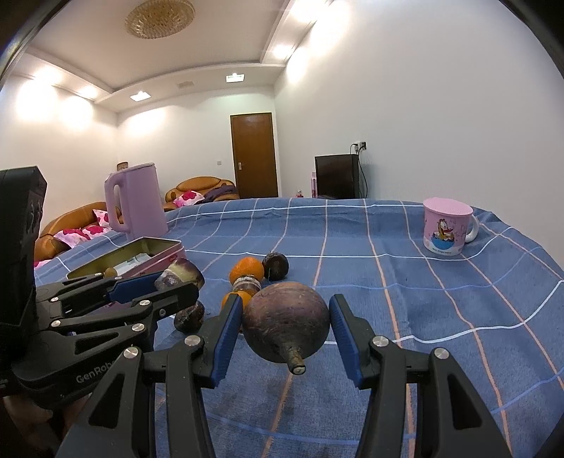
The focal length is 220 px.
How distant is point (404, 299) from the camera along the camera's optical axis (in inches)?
8.30

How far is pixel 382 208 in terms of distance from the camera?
438 mm

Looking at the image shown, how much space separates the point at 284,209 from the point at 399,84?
1288 mm

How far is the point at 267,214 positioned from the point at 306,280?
0.267m

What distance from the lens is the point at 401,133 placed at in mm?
1130

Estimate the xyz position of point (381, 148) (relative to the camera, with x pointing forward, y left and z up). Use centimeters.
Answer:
(138.2, -71.6, 69.7)

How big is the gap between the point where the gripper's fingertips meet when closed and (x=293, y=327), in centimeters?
3.0

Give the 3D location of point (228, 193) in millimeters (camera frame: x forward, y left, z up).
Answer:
(3599, 957, 841)

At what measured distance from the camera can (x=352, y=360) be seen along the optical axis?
2.83 inches

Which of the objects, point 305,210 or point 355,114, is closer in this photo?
point 305,210

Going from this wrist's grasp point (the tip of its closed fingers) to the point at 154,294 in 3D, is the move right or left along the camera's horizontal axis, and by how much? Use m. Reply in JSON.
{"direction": "left", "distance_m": 0.085}

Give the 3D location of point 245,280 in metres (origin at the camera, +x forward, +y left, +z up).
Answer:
(0.236, 0.043, -0.042)

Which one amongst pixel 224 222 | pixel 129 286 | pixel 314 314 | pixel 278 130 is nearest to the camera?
pixel 314 314

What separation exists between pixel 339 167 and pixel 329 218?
1476 millimetres

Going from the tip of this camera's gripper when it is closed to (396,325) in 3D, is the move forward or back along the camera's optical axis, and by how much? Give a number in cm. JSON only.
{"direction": "forward", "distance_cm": 4.8}

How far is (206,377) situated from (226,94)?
4.994 m

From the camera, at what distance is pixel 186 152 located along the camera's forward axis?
12.646 feet

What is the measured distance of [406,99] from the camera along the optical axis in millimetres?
968

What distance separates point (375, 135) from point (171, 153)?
3.973 m

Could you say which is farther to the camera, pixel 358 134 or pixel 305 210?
pixel 358 134

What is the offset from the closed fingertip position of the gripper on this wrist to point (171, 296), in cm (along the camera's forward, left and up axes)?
(0.0, 7.8, 0.0)

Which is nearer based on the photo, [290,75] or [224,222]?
[224,222]

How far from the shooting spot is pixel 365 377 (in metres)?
0.061

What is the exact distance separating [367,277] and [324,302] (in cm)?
17.8

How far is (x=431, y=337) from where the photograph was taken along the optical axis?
157 mm

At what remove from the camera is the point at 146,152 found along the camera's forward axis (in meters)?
3.590

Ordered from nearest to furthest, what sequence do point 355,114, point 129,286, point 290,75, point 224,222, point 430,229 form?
point 129,286, point 430,229, point 224,222, point 355,114, point 290,75
